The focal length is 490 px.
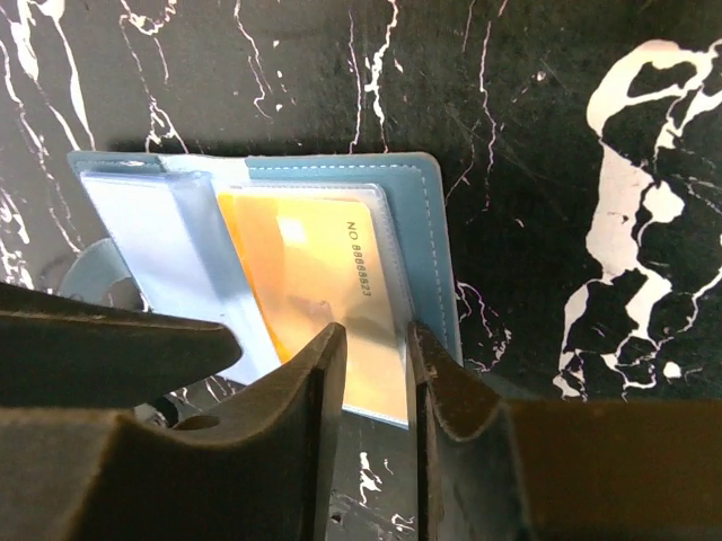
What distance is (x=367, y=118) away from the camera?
0.412 feet

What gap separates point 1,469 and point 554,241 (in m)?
0.108

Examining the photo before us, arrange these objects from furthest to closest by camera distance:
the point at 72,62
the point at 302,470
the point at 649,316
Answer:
1. the point at 72,62
2. the point at 649,316
3. the point at 302,470

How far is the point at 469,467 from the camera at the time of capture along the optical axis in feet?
0.146

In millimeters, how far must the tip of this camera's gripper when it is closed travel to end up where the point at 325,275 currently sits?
24

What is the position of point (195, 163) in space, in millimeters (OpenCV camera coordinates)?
(-56, -36, 171)

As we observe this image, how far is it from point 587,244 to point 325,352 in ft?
0.214

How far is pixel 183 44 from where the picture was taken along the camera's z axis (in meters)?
0.148

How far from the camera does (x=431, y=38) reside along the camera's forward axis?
0.106 m

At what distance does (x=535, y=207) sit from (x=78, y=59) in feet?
0.551

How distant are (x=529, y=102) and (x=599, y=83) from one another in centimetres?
1.4

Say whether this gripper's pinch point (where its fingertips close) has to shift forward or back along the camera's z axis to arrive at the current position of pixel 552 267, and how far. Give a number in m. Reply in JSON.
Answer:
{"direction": "back", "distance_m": 0.033}

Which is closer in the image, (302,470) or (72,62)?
(302,470)

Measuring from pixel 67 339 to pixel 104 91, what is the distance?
0.319ft

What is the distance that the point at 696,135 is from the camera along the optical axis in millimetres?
86

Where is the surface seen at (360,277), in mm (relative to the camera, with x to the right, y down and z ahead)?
(0, 2, 149)

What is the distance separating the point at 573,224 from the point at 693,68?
3.8 centimetres

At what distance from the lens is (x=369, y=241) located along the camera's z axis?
141 mm

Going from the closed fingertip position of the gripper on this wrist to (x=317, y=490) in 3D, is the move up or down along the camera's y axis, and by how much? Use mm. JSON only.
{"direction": "down", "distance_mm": 22}

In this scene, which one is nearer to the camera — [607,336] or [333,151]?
[607,336]

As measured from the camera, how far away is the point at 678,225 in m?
0.096

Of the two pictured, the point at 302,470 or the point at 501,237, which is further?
the point at 501,237

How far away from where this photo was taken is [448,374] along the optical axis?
0.317 ft

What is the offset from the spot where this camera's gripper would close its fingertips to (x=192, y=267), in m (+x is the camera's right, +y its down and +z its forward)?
(-0.065, -0.020, 0.034)

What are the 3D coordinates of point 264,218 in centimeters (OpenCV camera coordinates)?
(-3.0, -1.7, 15.8)

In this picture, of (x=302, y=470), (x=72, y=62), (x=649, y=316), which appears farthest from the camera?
(x=72, y=62)

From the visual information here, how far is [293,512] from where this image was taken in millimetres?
71
